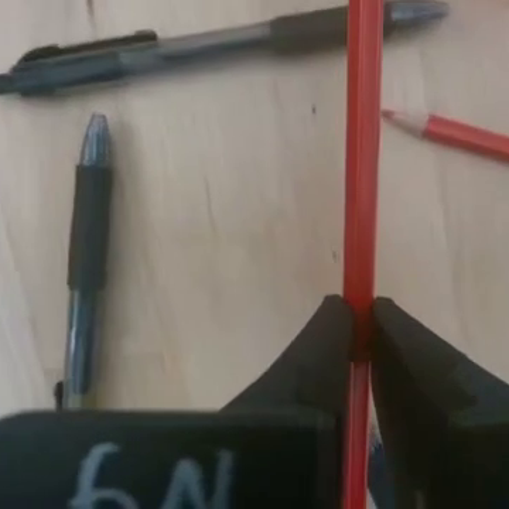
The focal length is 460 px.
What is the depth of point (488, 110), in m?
0.146
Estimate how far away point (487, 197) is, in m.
0.149
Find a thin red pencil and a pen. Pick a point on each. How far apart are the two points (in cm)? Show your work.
Thin red pencil: pixel (436, 127), depth ≈ 14.6 cm
Pen: pixel (86, 256), depth ≈ 14.2 cm
Difference across the image ≈ 11.7 cm
Depth difference = 14.6 - 14.2 = 0.4 cm
Total distance = √(difference across the image² + depth difference²) = √(11.7² + 0.4²) = 11.7 cm
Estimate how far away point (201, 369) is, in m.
0.154
